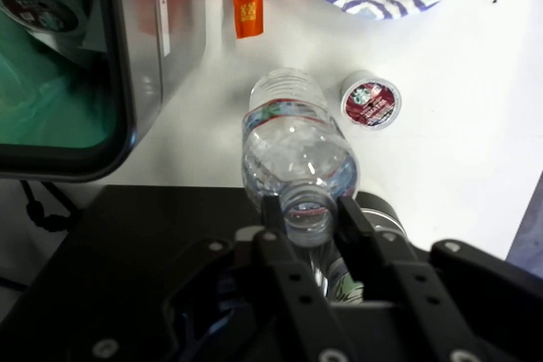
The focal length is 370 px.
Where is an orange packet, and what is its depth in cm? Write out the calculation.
Location: (250, 23)
Endpoints: (234, 19), (262, 18)
Size in the image = √((262 − 234)² + (19 − 18)²) = 28 px
True size ≈ 2.3 cm
Depth = focal length × true size / size in the image = 370 × 2.3 / 28 = 30.4 cm
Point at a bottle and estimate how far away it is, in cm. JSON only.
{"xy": [299, 162], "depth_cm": 18.1}
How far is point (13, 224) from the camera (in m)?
0.469
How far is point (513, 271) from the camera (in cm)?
10.7
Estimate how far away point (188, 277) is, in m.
0.104
